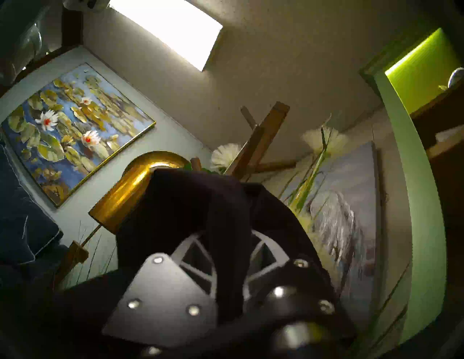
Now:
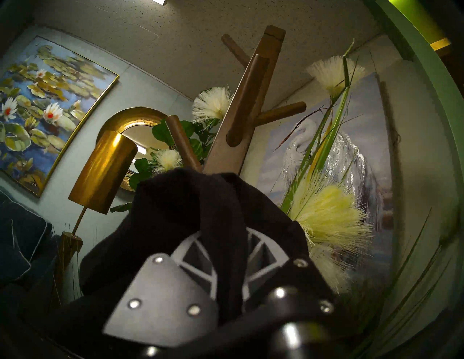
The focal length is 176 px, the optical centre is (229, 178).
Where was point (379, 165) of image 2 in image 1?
[366, 221]
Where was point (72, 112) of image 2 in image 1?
[108, 143]
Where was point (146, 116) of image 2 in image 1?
[172, 160]
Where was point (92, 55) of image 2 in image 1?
[136, 100]
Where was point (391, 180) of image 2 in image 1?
[375, 234]
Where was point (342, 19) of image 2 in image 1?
[348, 94]
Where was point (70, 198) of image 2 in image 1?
[89, 212]
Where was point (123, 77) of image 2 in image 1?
[159, 124]
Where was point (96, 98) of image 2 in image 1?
[132, 136]
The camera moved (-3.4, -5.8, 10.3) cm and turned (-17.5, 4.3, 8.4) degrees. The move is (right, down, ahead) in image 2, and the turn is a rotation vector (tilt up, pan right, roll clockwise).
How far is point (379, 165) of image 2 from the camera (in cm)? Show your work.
Same point in image 1: (366, 221)
Lens distortion: too large to triangulate
Depth ≈ 48.9 cm
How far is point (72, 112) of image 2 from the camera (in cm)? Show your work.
Same point in image 1: (108, 143)
Lens distortion: too large to triangulate
Depth ≈ 121.2 cm
